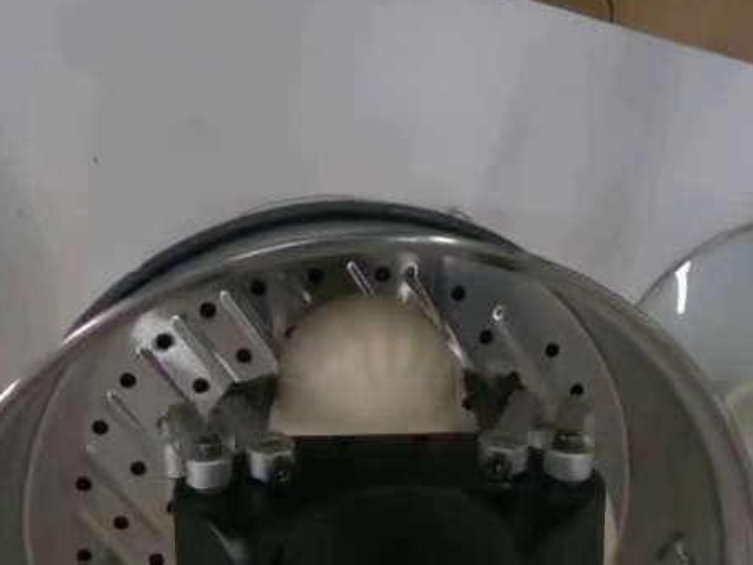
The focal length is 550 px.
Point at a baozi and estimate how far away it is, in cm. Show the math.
Pixel: (369, 352)
Endpoints: (279, 365), (457, 362)
Size in pixels = √((457 − 279)² + (365 − 362)²) = 178 px
Actual size ≈ 7.9 cm
Distance from the camera = focal length × actual size / size in pixels = 550 × 7.9 / 178 = 24.4 cm
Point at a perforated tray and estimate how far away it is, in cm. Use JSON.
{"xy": [139, 434], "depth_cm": 23.7}
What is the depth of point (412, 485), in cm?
13.5
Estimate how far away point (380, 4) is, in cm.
35.6
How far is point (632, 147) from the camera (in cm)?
39.7
